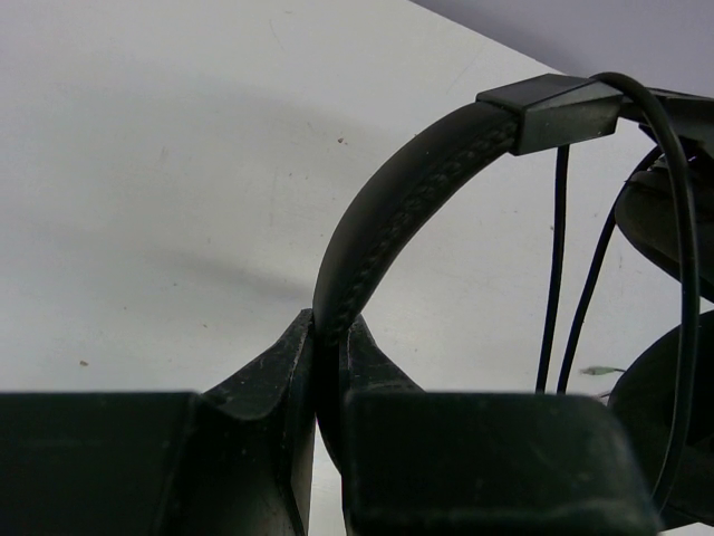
* **measured distance the stitched black headband near (391,212) to point (682,111) (cm):** 8
* **dist point (304,120) to the padded earcups near (658,223) (cm):** 40
* **depth difference (point (565,347) farther than the stitched black headband near (391,212)) (cm):** 42
* **true distance point (194,143) to point (19,370) (cm):** 25
